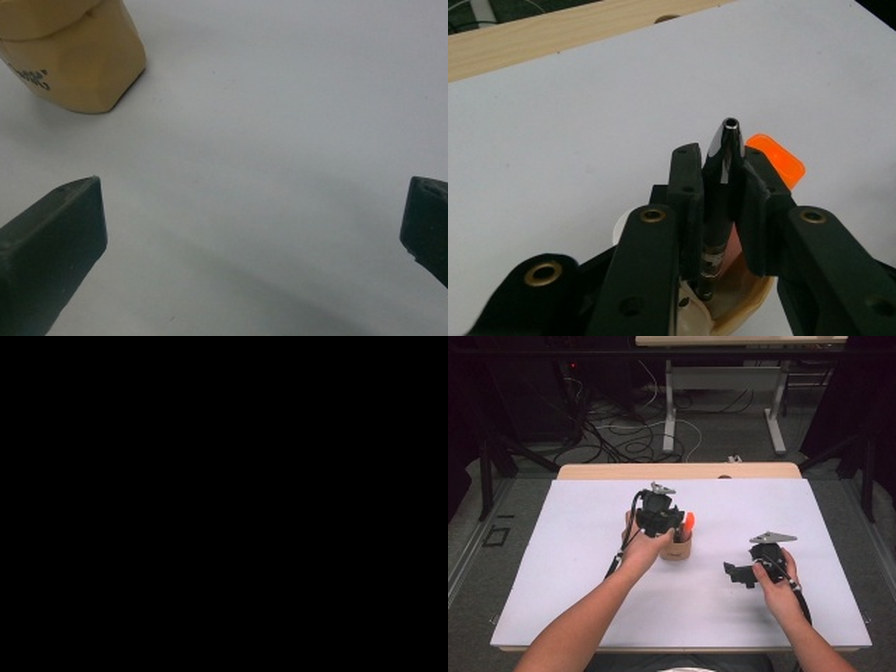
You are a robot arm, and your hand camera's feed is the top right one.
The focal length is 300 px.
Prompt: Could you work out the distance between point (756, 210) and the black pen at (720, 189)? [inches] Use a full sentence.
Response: The black pen at (720, 189) lies at a distance from point (756, 210) of about 0.6 inches.

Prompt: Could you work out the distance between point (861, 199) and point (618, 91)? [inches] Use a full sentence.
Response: Point (618, 91) lies at a distance from point (861, 199) of about 9.4 inches.

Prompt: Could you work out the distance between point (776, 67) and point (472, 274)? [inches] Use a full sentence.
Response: Point (472, 274) lies at a distance from point (776, 67) of about 12.7 inches.

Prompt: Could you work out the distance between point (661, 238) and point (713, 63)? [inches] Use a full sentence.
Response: Point (713, 63) lies at a distance from point (661, 238) of about 11.3 inches.

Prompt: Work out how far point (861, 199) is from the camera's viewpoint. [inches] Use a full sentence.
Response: From the viewpoint of this photo, point (861, 199) is 9.7 inches away.

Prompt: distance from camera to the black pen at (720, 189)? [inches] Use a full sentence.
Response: Seen from the camera, the black pen at (720, 189) lies at a depth of 3.8 inches.

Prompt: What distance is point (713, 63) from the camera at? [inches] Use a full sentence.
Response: The distance between the camera and point (713, 63) comes out to 12.6 inches.

